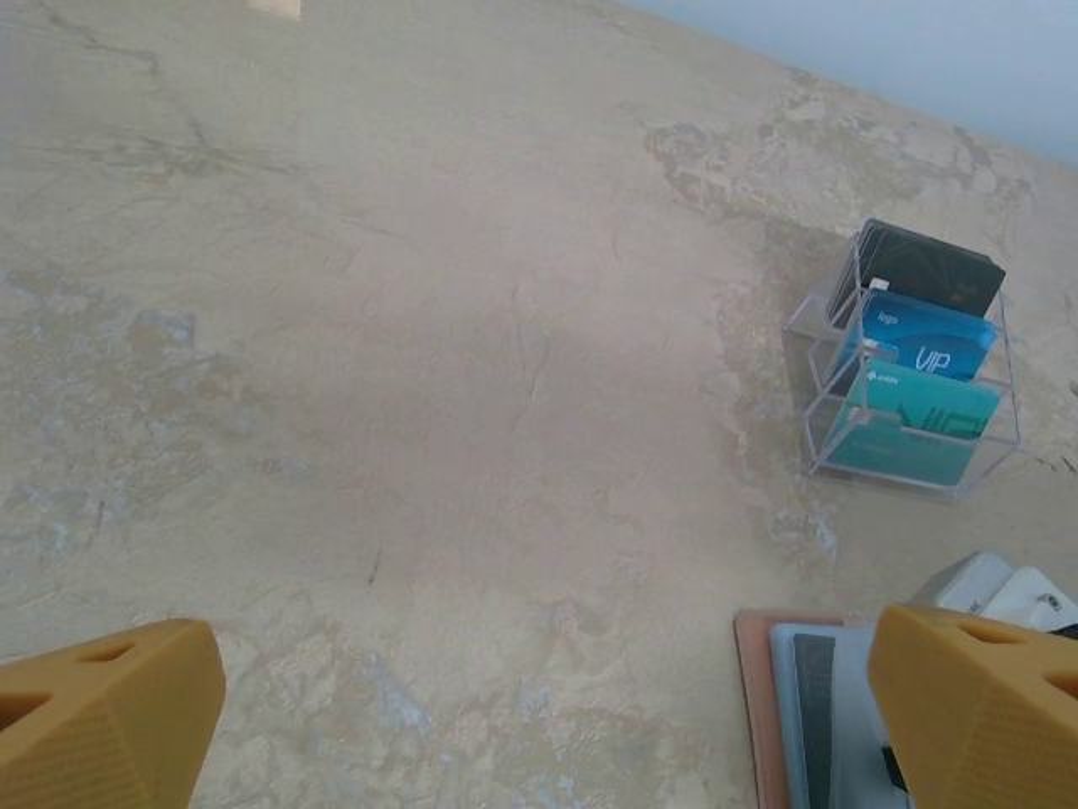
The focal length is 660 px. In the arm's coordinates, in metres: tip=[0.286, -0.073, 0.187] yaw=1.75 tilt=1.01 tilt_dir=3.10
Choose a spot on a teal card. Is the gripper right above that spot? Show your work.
Teal card: pixel (910, 432)
Where the gripper would land: (378, 717)
Error right in the image ≈ 0.247 m
Error up in the image ≈ 0.134 m
Image right, in the arm's axes = (cos(yaw), sin(yaw)) = (cos(1.75), sin(1.75)) = (-0.178, 0.984)
Image up, in the arm's axes = (-sin(yaw), cos(yaw)) = (-0.984, -0.178)
Move = error right · image right + error up · image up = 0.247 · (-0.178, 0.984) + 0.134 · (-0.984, -0.178) = (-0.176, 0.219) m
New position = tip + move = (0.286, -0.073) + (-0.176, 0.219) = (0.110, 0.146) m
Distance to move = √((-0.176)² + 0.219²) = 0.281 m
Lined up (within 0.02 m)? 0.281 ≥ 0.02, so no
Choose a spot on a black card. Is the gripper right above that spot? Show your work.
Black card: pixel (927, 265)
Where the gripper would land: (378, 717)
Error right in the image ≈ 0.257 m
Error up in the image ≈ 0.222 m
Image right, in the arm's axes = (cos(yaw), sin(yaw)) = (cos(1.75), sin(1.75)) = (-0.178, 0.984)
Image up, in the arm's axes = (-sin(yaw), cos(yaw)) = (-0.984, -0.178)
Move = error right · image right + error up · image up = 0.257 · (-0.178, 0.984) + 0.222 · (-0.984, -0.178) = (-0.264, 0.213) m
New position = tip + move = (0.286, -0.073) + (-0.264, 0.213) = (0.022, 0.140) m
Distance to move = √((-0.264)² + 0.213²) = 0.339 m
Lined up (within 0.02 m)? 0.339 ≥ 0.02, so no
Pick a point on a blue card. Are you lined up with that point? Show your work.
Blue card: pixel (923, 334)
Where the gripper would land: (378, 717)
Error right in the image ≈ 0.256 m
Error up in the image ≈ 0.185 m
Image right, in the arm's axes = (cos(yaw), sin(yaw)) = (cos(1.75), sin(1.75)) = (-0.178, 0.984)
Image up, in the arm's axes = (-sin(yaw), cos(yaw)) = (-0.984, -0.178)
Move = error right · image right + error up · image up = 0.256 · (-0.178, 0.984) + 0.185 · (-0.984, -0.178) = (-0.228, 0.219) m
New position = tip + move = (0.286, -0.073) + (-0.228, 0.219) = (0.058, 0.146) m
Distance to move = √((-0.228)² + 0.219²) = 0.316 m
Lined up (within 0.02 m)? 0.316 ≥ 0.02, so no
